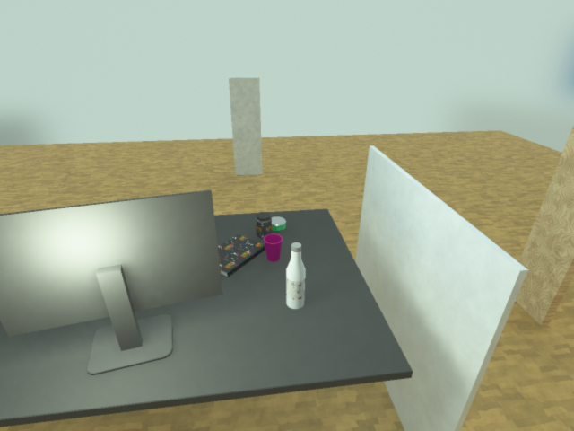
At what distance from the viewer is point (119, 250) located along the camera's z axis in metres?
0.838

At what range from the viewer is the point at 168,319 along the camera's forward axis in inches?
41.50

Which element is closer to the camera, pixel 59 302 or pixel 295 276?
pixel 59 302

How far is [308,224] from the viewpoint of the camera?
160.6 cm

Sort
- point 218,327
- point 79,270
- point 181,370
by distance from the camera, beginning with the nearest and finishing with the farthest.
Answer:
point 79,270 < point 181,370 < point 218,327

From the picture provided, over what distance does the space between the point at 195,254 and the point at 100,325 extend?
430mm

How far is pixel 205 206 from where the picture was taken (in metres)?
0.854

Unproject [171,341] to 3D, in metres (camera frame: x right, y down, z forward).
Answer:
(-0.335, 0.366, 0.977)

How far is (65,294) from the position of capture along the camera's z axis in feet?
2.784

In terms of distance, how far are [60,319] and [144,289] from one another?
218 mm

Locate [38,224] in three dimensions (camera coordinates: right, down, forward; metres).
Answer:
(-0.557, 0.021, 0.753)

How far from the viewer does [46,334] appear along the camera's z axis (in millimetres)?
1011

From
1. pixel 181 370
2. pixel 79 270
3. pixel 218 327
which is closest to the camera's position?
pixel 79 270

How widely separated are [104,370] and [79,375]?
0.066m

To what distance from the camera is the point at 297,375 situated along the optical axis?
2.926 feet

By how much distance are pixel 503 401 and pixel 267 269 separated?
126.9cm

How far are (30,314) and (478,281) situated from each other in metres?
1.166

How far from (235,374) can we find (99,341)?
0.420 metres

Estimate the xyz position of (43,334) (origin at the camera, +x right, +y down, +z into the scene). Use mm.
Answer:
(-731, 357, 1011)

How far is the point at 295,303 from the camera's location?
3.606ft

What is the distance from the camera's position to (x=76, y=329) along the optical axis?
103.0cm

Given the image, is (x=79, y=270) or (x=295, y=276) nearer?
(x=79, y=270)
